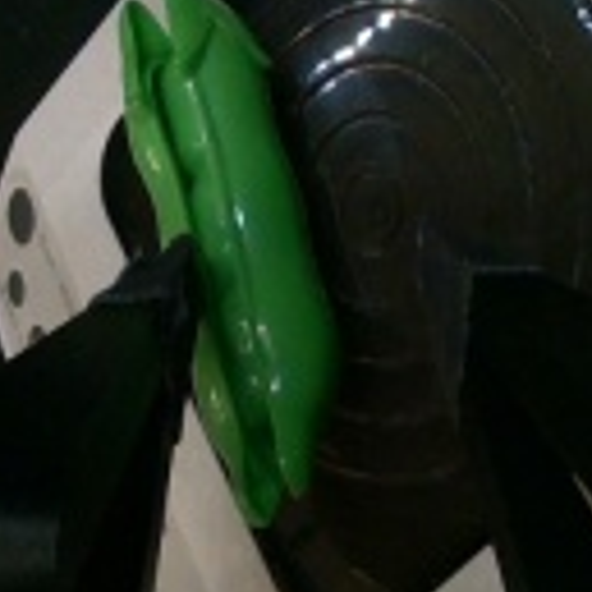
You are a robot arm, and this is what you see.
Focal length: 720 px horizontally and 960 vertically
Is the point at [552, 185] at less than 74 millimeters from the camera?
no
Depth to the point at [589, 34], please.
The depth of the point at [589, 34] is 150 millimeters.
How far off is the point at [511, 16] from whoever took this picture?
The point at [511, 16] appears at a camera distance of 156 millimeters.
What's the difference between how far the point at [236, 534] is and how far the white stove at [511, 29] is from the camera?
Relative to the white stove at [511, 29], the point at [236, 534] is further back by 24 millimeters.
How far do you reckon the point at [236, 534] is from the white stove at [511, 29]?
The distance separating the point at [236, 534] and the white stove at [511, 29] is roughly 109 millimeters.
